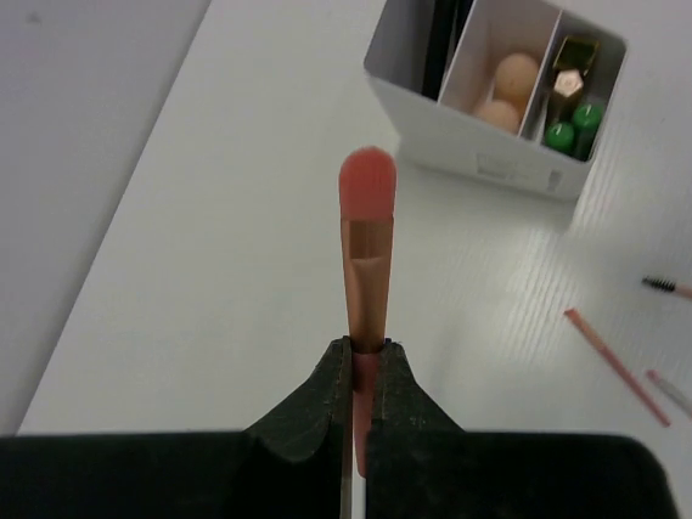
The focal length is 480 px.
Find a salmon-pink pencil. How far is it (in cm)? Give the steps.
Pixel: (574, 316)
Endpoints: (568, 310), (669, 425)
Apparent span = sqrt((669 - 568)^2 + (425 - 310)^2) = 153 px
Real span: about 10.5 cm
Depth = focal length * real span / apparent span = 480 * 10.5 / 153 = 32.9 cm
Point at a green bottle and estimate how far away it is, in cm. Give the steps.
Pixel: (588, 116)
Endpoints: (574, 156), (592, 105)
Apparent span = sqrt((592 - 574)^2 + (156 - 105)^2) = 54 px
Real span: about 3.4 cm
Depth = focal length * real span / apparent span = 480 * 3.4 / 54 = 30.2 cm
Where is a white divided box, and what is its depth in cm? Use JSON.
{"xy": [442, 136], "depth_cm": 33.5}
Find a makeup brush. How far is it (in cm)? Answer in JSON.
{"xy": [369, 173], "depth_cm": 12.4}
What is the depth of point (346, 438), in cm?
9.0
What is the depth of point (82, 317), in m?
0.47
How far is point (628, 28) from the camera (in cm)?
38.4
